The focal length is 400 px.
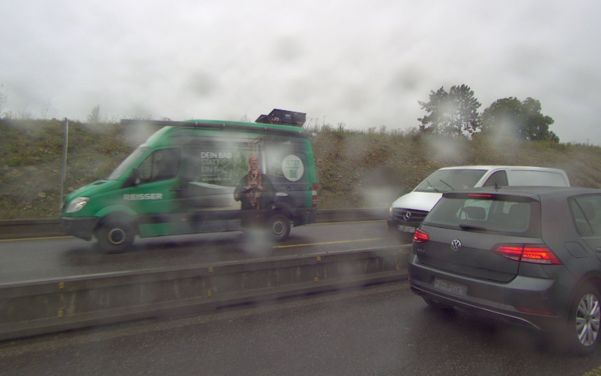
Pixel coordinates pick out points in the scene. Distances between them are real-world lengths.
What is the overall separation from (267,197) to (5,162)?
14.1 meters

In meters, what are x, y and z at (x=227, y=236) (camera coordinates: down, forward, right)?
(1.07, 9.20, -1.67)

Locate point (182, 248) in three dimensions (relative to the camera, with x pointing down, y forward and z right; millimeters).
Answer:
(1235, 8549, -2530)

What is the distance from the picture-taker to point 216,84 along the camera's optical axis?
9.06 m

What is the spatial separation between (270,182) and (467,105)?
202ft

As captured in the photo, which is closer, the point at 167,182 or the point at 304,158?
the point at 167,182

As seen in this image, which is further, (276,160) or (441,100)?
(441,100)

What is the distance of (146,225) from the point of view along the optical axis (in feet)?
26.9

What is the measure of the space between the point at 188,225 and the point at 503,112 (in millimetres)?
84065

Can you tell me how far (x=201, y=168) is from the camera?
881cm

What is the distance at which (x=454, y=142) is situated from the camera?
128 ft

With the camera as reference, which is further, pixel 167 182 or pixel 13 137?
pixel 13 137

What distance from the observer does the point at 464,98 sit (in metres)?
64.6

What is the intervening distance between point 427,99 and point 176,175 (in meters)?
62.8

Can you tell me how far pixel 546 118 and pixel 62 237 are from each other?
90.4 m

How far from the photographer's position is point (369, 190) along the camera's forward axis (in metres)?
25.4

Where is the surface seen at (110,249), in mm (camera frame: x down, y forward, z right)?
(1217, 8134, -3886)

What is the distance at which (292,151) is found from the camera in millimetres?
10001

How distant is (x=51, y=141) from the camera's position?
1960 cm

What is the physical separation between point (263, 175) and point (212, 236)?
6.01 ft

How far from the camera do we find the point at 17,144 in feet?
60.6

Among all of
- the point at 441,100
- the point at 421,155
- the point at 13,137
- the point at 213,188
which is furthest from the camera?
the point at 441,100

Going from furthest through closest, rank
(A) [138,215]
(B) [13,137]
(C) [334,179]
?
(B) [13,137], (C) [334,179], (A) [138,215]
